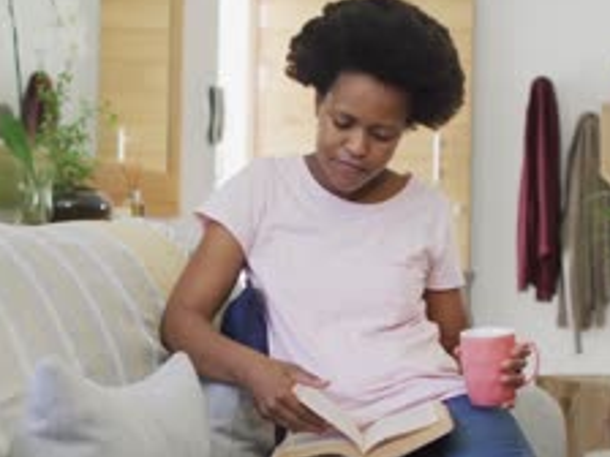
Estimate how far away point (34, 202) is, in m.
2.746
